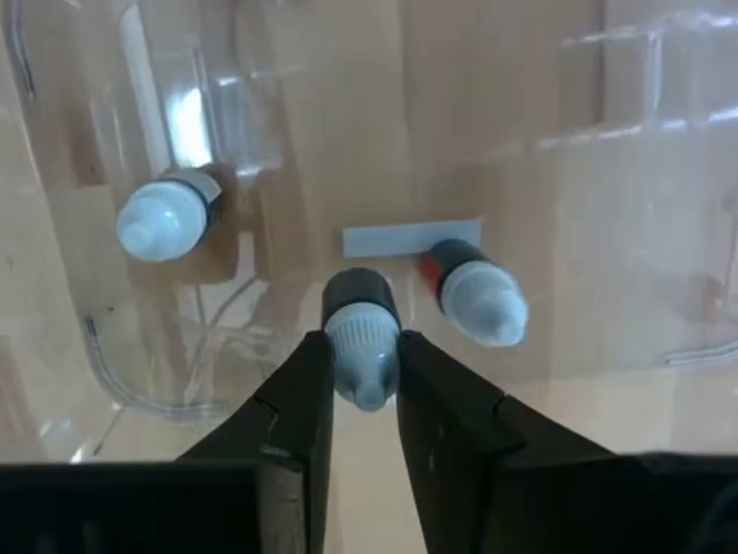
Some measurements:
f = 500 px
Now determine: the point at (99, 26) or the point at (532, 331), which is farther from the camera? The point at (532, 331)
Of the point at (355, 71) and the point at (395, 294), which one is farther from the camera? The point at (395, 294)
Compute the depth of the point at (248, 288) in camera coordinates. 15.4 cm
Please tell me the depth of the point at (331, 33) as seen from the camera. 13.5 cm
